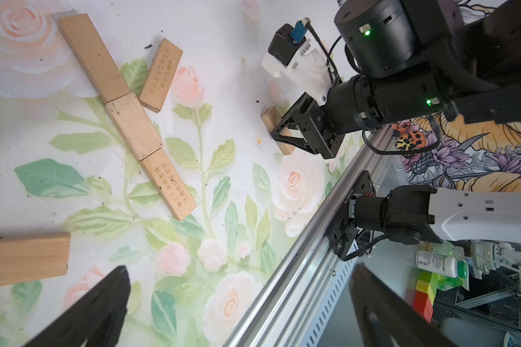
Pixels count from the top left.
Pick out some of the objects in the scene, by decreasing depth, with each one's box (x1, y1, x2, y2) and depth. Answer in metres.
1. colorful block stack: [412, 271, 438, 323]; 0.661 m
2. white plastic bottle: [416, 250, 468, 278]; 0.649 m

